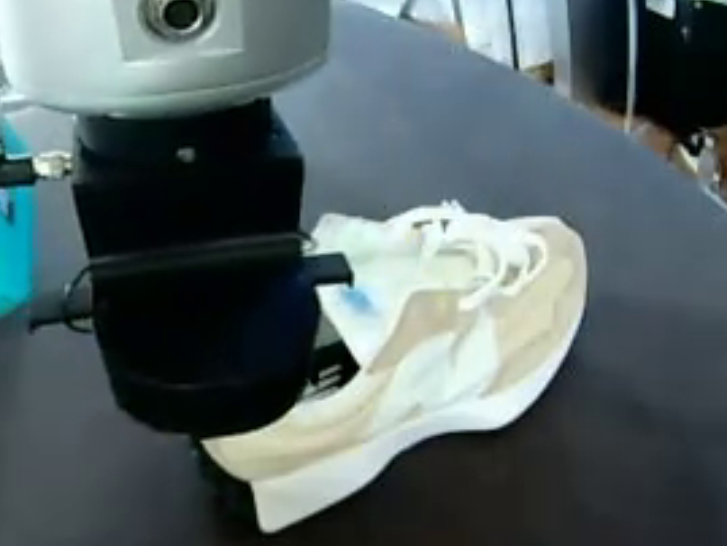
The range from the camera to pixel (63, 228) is 58.0 centimetres.
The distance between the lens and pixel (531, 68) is 215.9 centimetres.
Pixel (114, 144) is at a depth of 14.8 centimetres.
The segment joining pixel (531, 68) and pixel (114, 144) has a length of 229.8 centimetres.
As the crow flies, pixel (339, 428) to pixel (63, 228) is 46.3 centimetres.
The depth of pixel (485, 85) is 68.6 centimetres.
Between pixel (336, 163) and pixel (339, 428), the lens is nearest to pixel (339, 428).
